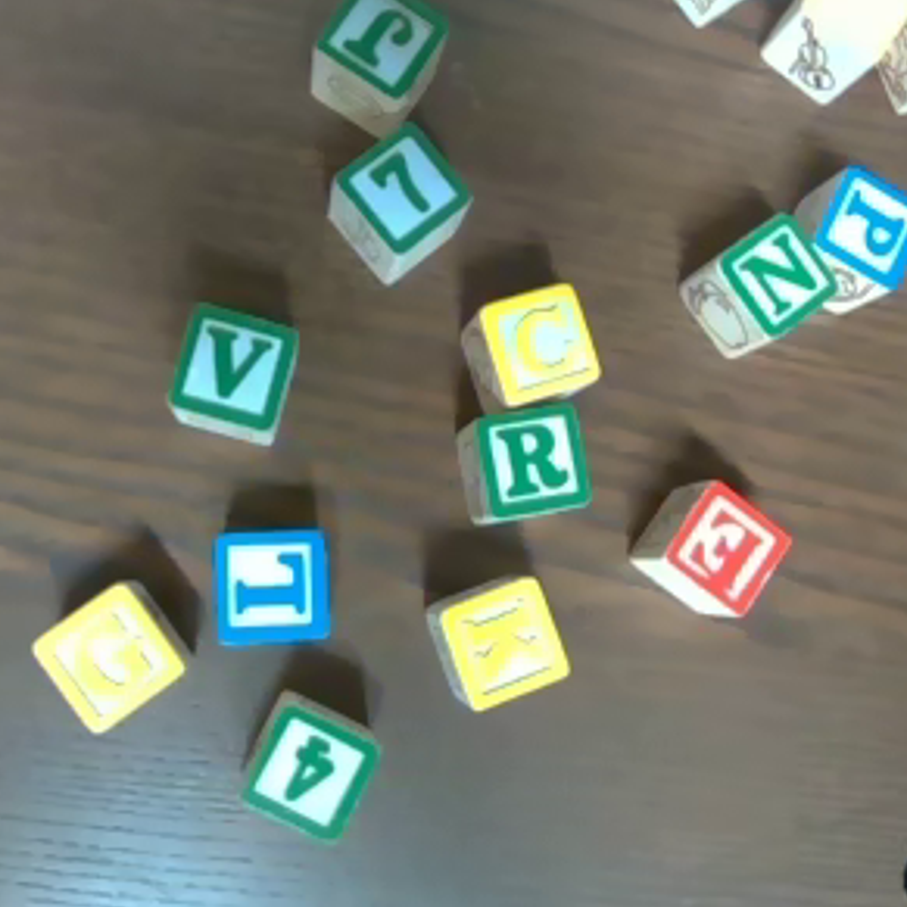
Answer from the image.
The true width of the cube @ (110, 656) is 3 cm.
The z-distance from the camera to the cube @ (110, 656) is 27 cm.
